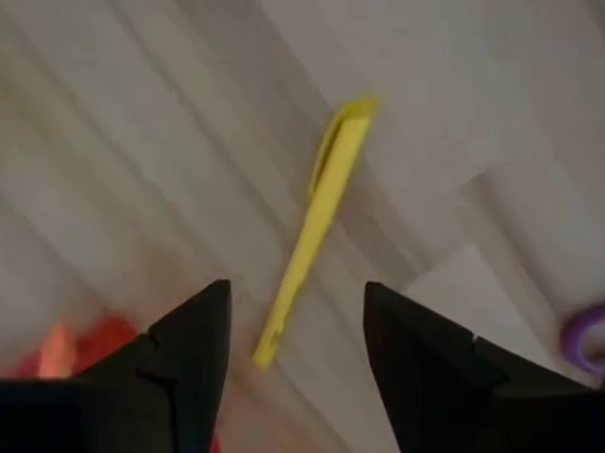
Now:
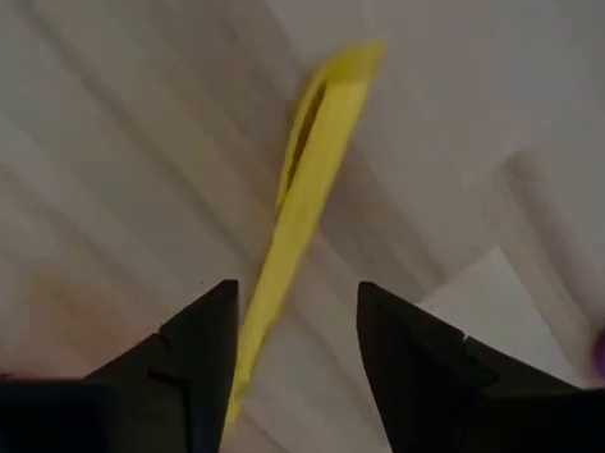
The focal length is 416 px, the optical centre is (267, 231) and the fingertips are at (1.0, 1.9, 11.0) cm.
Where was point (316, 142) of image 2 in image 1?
[334, 159]
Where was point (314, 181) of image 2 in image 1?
[331, 185]
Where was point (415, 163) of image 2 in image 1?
[407, 176]
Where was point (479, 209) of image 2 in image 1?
[456, 213]
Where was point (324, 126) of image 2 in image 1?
[339, 147]
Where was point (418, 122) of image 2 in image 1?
[409, 147]
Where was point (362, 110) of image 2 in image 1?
[366, 137]
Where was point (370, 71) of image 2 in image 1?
[371, 111]
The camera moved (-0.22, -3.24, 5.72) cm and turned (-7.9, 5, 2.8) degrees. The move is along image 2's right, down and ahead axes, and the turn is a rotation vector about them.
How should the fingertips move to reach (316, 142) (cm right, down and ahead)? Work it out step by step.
Match in image 1: (334, 159)
Lens distortion: small
Corrected for the turn = (334, 159) rotated by (7.9, -5, -2.8) degrees = (294, 97)
Shift in y = 97 − 142 = -45 px
Pixels from centre = 97 − 231 = -134 px
Depth = (focal length × move down − pixels from centre × move ahead) ÷ shift = (416 × (-3.24) − (-134) × 5.72) ÷ (-45) = (-1347.84 − (-766.48)) ÷ (-45) = -581.36 ÷ (-45) = 12.9 cm
Right of the camera = (x − centre x) × depth ÷ focal length = (316 − 267) × 12.9 ÷ 416 = 1.5 cm
Down from the camera = (y − centre y) × depth ÷ focal length = (142 − 231) × 12.9 ÷ 416 = -2.8 cm
From the fingertips = (right, down, depth) − fingertips = (1.5, -2.8, 12.9) − (1.0, 1.9, 11.0) = (0.5, -4.7, 1.9) cm
Would the fingertips close on that exact spot? no
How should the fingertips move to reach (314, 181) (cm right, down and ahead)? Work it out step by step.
Match in image 1: (331, 185)
Lens distortion: small
Corrected for the turn = (331, 185) rotated by (7.9, -5, -2.8) degrees = (292, 124)
Shift in y = 124 − 181 = -57 px
Pixels from centre = 124 − 231 = -107 px
Depth = (focal length × move down − pixels from centre × move ahead) ÷ shift = (416 × (-3.24) − (-107) × 5.72) ÷ (-57) = (-1347.84 − (-612.04)) ÷ (-57) = -735.8 ÷ (-57) = 12.9 cm
Right of the camera = (x − centre x) × depth ÷ focal length = (314 − 267) × 12.9 ÷ 416 = 1.5 cm
Down from the camera = (y − centre y) × depth ÷ focal length = (181 − 231) × 12.9 ÷ 416 = -1.6 cm
From the fingertips = (right, down, depth) − fingertips = (1.5, -1.6, 12.9) − (1.0, 1.9, 11.0) = (0.5, -3.5, 1.9) cm
Would the fingertips close on that exact spot? no
